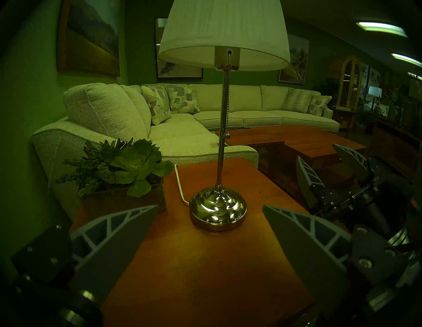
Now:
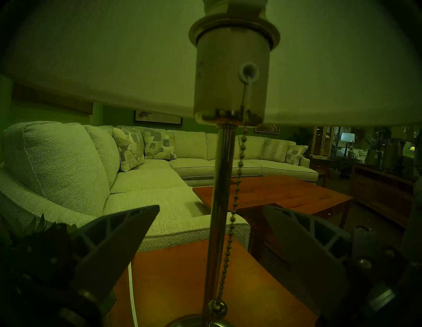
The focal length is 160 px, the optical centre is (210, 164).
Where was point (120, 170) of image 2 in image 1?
[152, 124]
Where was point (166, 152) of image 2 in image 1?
[189, 105]
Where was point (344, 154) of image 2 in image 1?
[371, 109]
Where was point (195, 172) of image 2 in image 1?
[217, 124]
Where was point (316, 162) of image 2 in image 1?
[339, 113]
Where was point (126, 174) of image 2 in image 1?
[158, 127]
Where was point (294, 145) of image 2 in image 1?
[318, 96]
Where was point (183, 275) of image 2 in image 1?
[209, 174]
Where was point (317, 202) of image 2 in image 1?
[330, 148]
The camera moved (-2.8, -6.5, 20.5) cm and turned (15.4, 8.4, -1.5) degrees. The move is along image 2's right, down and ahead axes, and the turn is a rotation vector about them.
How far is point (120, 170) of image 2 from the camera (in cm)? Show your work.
In image 1: (152, 124)
Lens distortion: small
Without the rotation = (152, 124) rotated by (-15.4, -8.4, 1.5) degrees = (127, 165)
Disparity in x = 127 - 120 = 7 px, too small to triangulate
Depth ~ 152.3 cm
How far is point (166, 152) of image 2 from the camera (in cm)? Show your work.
In image 1: (189, 105)
Lens distortion: small
Without the rotation = (189, 105) rotated by (-15.4, -8.4, 1.5) degrees = (167, 149)
Disparity in y = 149 - 152 = -3 px, too small to triangulate
Depth ~ 215.4 cm
